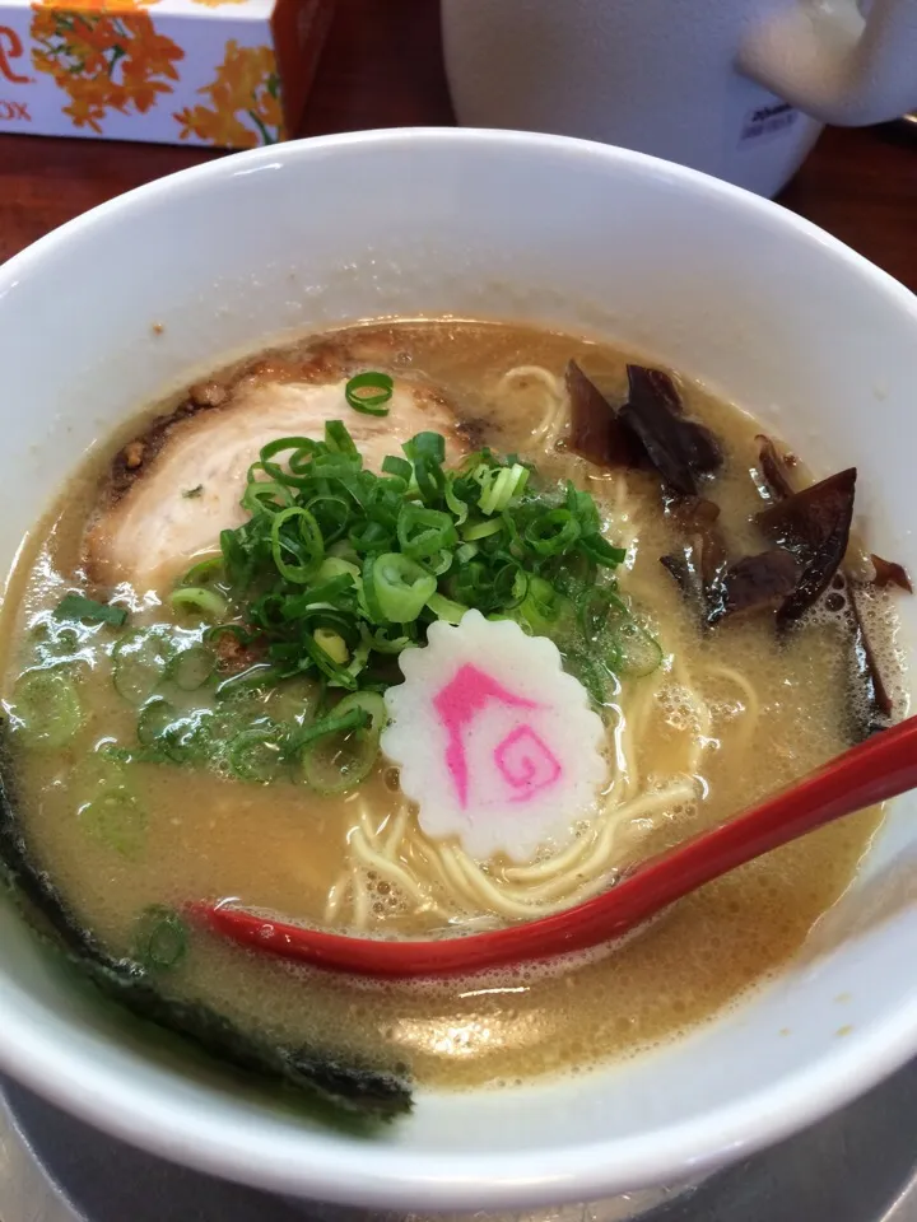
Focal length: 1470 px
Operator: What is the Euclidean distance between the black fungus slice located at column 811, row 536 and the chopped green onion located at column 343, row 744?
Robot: 10.2 cm
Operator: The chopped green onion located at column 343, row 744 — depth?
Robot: 27.2 cm
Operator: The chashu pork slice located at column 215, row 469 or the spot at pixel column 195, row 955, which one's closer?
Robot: the spot at pixel column 195, row 955
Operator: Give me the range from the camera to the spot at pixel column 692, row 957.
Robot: 24.4 cm
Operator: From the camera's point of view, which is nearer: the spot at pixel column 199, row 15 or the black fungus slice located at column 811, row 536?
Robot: the black fungus slice located at column 811, row 536
